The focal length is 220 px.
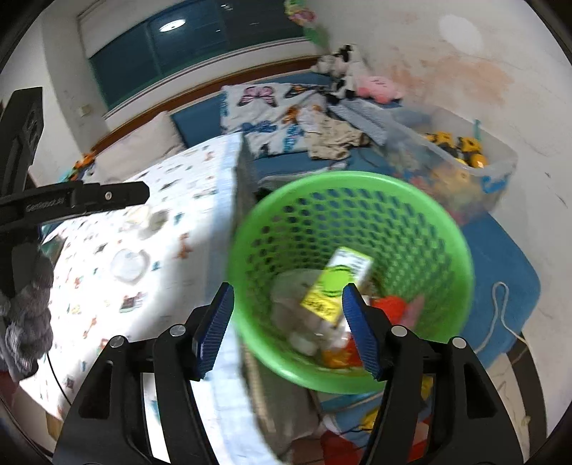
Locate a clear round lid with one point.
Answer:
(126, 262)

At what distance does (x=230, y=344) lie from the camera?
18.0 cm

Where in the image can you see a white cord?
(495,304)

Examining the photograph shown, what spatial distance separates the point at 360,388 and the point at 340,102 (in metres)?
1.272

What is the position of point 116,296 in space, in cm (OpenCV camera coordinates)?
(-25.5, 9.8, 24.5)

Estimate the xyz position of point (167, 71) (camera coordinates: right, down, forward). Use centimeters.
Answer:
(-111.6, -148.5, 142.6)

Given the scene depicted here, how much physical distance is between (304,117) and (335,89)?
0.304m

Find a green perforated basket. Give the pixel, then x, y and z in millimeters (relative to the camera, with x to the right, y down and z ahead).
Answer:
(358, 193), at (103, -54, 308)

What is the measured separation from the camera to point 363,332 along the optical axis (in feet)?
0.271

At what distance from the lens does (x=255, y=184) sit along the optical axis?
0.656m

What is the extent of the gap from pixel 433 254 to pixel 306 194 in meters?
0.194

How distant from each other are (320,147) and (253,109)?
43.8cm

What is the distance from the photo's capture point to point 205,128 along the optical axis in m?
1.153

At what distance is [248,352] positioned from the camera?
6.94 inches

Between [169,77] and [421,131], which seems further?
[169,77]

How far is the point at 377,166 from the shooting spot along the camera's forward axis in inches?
32.69

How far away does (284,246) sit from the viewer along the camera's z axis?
1.074ft

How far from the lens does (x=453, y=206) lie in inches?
18.95

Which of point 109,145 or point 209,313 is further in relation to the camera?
point 109,145
